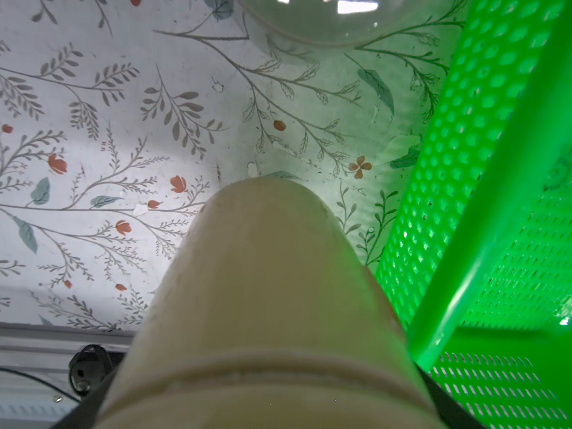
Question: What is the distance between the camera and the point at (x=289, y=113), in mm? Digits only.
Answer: 157

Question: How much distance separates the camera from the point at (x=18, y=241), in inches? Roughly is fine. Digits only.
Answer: 7

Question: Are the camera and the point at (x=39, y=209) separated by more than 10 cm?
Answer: yes

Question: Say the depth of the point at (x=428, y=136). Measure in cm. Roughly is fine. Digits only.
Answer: 16

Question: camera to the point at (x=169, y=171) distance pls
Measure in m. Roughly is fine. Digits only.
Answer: 0.17

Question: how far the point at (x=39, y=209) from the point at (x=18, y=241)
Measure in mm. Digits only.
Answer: 37

